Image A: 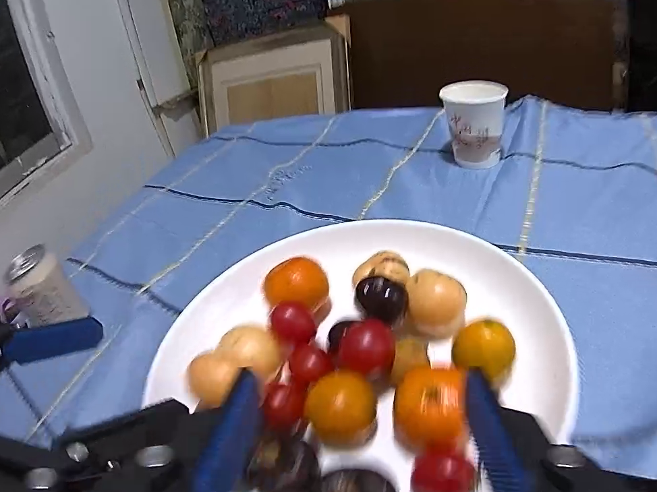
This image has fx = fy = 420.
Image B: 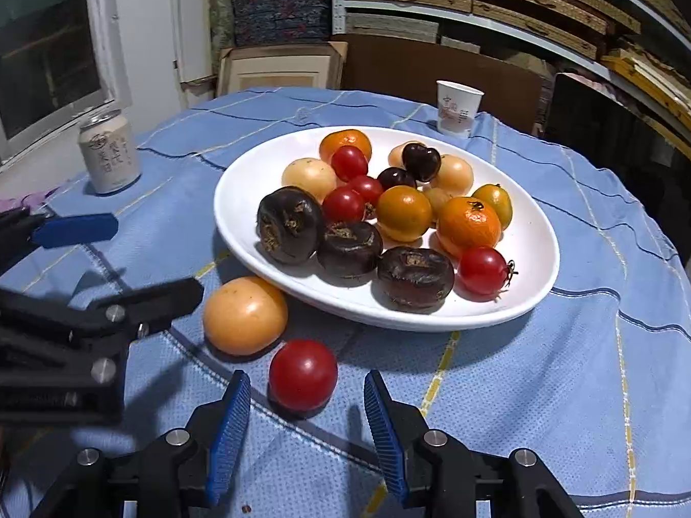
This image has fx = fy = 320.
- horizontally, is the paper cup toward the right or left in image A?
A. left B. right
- B
